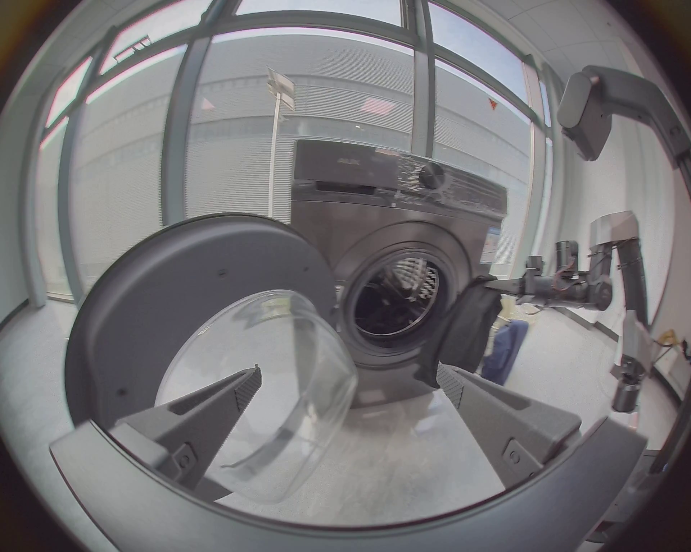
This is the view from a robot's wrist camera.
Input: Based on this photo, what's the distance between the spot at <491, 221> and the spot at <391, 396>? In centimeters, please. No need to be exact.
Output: ~70 cm.
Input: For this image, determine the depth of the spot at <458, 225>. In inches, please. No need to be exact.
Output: ~16 in.
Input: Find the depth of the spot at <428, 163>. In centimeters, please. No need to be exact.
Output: ~34 cm.
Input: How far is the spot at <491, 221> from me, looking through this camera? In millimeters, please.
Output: ~430 mm.
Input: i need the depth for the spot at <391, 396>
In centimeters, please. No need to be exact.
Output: ~64 cm.
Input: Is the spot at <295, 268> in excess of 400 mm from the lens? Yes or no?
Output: No.
